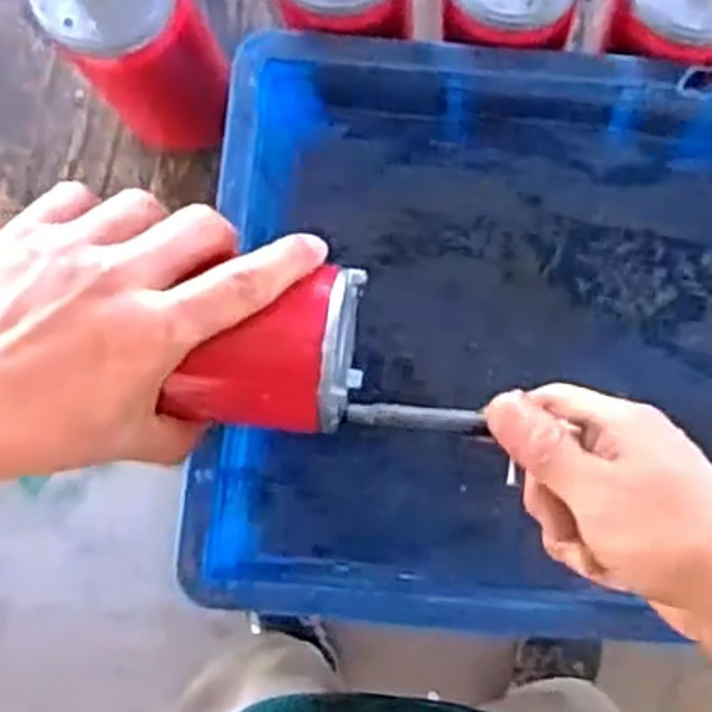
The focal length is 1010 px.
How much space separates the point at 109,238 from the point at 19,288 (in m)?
0.042

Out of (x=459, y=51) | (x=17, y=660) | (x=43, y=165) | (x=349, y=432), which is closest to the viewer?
(x=459, y=51)

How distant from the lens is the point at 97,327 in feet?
1.326

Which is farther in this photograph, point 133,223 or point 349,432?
point 349,432

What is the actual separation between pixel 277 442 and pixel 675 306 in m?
0.241

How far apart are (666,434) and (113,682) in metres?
1.136

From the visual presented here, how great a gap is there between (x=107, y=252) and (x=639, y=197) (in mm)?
318

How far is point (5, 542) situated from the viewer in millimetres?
1403

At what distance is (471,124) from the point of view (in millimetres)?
585

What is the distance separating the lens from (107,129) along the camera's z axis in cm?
69.5

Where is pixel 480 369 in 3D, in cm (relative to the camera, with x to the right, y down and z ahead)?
(7.1, 0.8, 57.3)

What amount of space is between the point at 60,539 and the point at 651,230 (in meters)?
1.050

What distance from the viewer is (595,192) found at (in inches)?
23.06

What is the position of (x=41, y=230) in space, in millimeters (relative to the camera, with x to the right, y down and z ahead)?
(-128, -52, 428)

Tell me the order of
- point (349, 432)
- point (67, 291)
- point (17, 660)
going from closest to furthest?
point (67, 291) → point (349, 432) → point (17, 660)

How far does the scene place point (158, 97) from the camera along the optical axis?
0.633 metres

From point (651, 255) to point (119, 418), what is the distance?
0.326 meters

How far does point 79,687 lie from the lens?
4.594ft

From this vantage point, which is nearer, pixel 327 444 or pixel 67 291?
pixel 67 291

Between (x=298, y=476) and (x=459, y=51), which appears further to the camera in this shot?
(x=298, y=476)

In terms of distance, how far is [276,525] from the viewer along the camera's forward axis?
57.2 cm

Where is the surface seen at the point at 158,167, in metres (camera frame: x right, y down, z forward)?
(-0.130, -0.125, 0.685)

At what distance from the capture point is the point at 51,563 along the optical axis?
4.626ft
